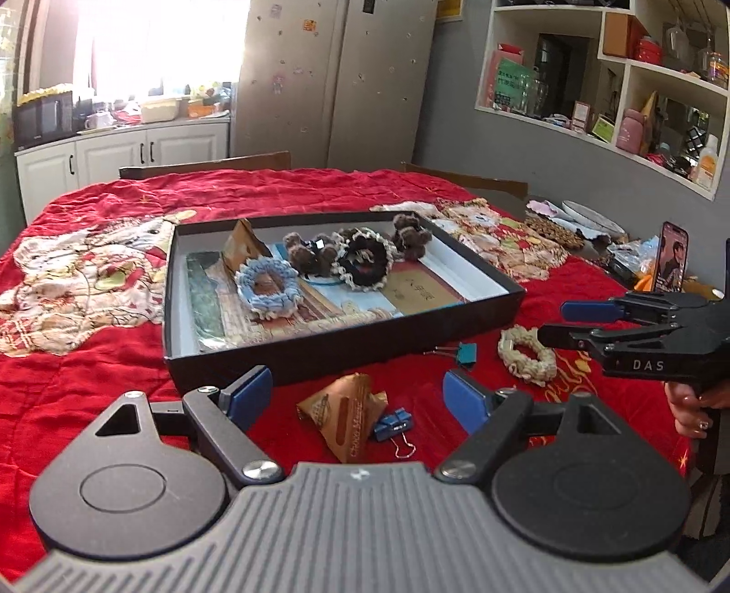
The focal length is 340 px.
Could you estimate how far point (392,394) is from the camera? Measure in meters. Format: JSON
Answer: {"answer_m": 0.235}
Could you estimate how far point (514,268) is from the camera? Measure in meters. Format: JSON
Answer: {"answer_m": 0.453}
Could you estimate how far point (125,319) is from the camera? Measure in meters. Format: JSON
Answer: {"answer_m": 0.253}
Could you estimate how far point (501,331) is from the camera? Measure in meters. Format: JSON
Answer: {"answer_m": 0.316}
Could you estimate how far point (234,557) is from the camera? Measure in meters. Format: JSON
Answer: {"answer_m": 0.036}
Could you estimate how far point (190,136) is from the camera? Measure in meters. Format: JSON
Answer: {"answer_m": 1.498}
